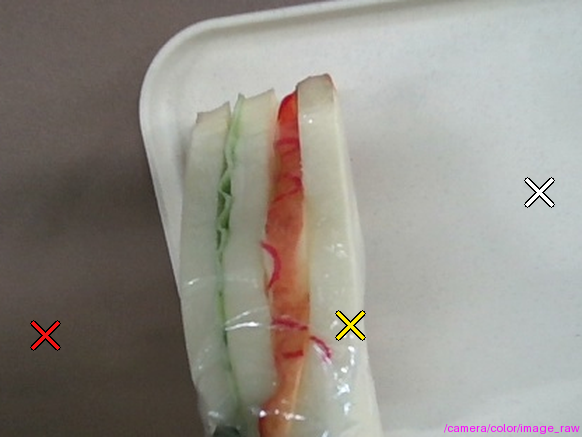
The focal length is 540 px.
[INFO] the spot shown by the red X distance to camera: 24.4 cm
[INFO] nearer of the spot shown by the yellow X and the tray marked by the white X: the spot shown by the yellow X
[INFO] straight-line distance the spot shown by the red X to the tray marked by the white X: 22.0 cm
